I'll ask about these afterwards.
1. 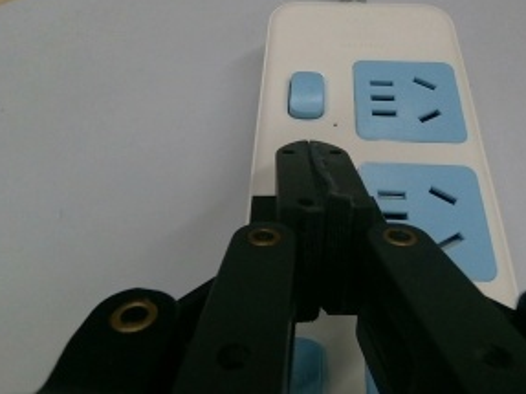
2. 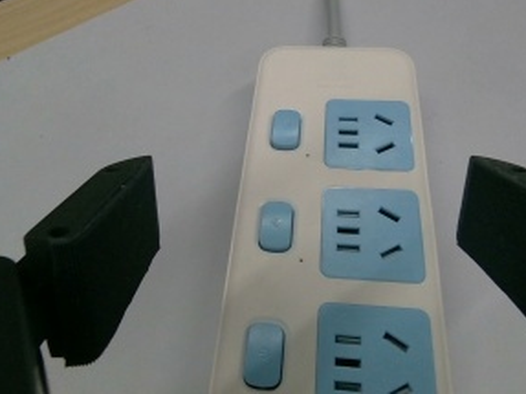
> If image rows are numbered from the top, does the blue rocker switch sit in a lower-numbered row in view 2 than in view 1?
no
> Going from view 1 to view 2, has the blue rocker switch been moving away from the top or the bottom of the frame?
the top
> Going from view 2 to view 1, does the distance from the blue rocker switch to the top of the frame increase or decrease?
decrease
